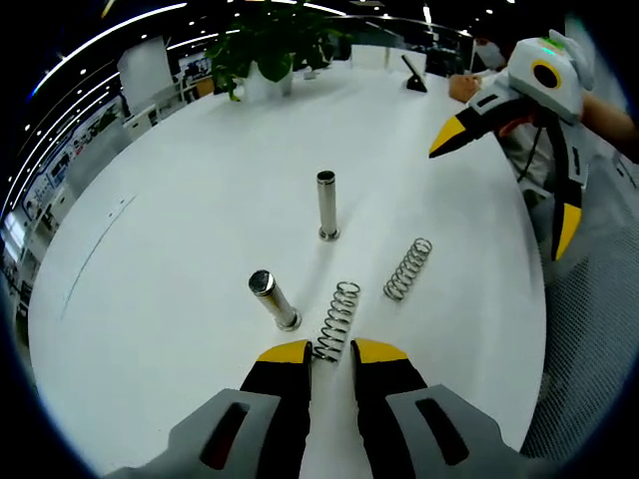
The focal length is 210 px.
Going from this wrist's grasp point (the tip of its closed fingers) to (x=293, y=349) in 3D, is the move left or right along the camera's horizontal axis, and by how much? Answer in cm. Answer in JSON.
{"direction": "left", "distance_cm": 2.1}

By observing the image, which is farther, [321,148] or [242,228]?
[321,148]

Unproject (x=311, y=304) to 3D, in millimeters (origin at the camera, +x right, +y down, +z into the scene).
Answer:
(-12, 42, 141)

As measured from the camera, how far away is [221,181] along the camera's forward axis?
0.234 m

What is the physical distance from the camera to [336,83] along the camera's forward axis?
0.560 m

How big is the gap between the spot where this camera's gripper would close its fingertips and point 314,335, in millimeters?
18

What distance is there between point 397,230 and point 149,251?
0.260 m

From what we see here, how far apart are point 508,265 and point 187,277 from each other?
295mm

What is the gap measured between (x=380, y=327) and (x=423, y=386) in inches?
2.80

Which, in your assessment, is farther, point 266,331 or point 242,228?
point 242,228

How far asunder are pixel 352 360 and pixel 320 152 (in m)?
0.240

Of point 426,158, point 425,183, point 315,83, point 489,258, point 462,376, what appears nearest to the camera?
point 462,376

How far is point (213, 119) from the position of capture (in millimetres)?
418

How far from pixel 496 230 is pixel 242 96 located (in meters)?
0.743

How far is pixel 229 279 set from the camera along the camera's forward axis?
0.154 m

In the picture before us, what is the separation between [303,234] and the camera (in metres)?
0.178

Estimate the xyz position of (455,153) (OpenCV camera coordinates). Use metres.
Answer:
(0.196, -0.138, 0.264)

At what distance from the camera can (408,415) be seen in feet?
0.144

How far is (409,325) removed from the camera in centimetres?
12.8

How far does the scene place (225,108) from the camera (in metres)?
0.472

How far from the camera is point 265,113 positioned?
0.386 metres

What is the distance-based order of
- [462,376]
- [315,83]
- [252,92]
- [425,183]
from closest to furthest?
[462,376], [425,183], [252,92], [315,83]

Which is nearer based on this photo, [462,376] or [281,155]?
[462,376]

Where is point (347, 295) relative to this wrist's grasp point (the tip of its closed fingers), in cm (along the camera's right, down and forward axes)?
(1.0, -2.2, 2.8)

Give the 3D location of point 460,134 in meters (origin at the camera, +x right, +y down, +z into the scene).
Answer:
(0.122, -0.101, 0.150)

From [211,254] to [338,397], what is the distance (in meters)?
0.152

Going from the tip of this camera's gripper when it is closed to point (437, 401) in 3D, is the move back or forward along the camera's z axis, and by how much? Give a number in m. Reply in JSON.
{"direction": "back", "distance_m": 0.068}
